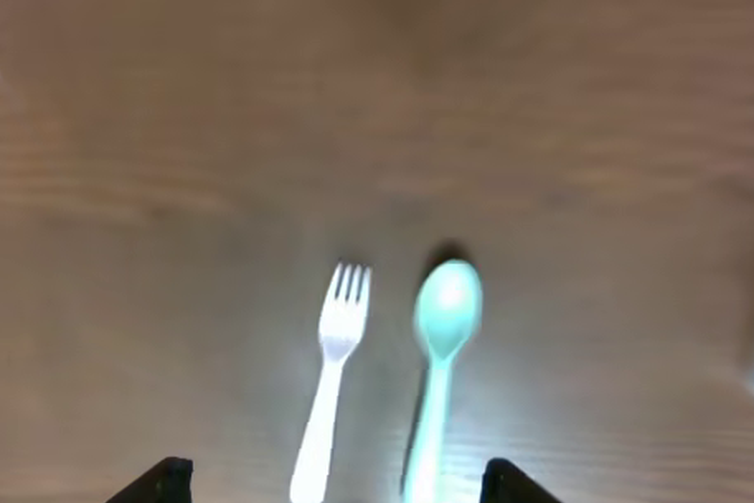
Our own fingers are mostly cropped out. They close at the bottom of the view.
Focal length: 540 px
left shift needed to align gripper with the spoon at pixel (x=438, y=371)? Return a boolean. False
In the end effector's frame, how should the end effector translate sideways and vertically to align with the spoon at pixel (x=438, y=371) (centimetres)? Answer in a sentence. The in-plane displacement from the gripper axis to the spoon at pixel (x=438, y=371) amounts to 6.3 centimeters right and 9.8 centimeters down.
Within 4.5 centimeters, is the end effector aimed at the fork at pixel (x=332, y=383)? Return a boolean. False
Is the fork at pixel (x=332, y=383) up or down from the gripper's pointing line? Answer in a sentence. In the tool frame, pointing straight at the fork at pixel (x=332, y=383) requires the gripper to move down.
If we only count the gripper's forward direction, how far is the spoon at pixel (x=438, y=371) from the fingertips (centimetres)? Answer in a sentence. Only counting the approach direction, the spoon at pixel (x=438, y=371) is forward of the fingertip plane by 18.3 centimeters.
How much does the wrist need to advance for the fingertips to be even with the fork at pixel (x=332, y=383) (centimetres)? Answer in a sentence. The gripper's remaining advance to be level with the fork at pixel (x=332, y=383) is 18.8 centimeters.
